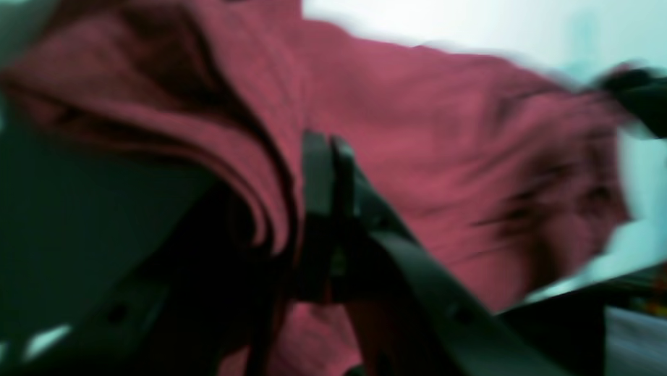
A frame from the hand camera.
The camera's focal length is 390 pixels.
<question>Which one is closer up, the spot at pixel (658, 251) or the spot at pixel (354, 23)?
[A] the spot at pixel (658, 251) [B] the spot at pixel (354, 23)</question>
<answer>B</answer>
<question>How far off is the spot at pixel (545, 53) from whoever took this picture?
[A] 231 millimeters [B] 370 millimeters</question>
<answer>B</answer>
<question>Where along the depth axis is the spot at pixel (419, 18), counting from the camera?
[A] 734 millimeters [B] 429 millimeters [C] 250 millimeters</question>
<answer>C</answer>
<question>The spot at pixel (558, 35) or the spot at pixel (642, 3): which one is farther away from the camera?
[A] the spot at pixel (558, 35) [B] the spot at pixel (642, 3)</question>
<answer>B</answer>
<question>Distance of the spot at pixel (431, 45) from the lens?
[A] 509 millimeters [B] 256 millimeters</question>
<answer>B</answer>
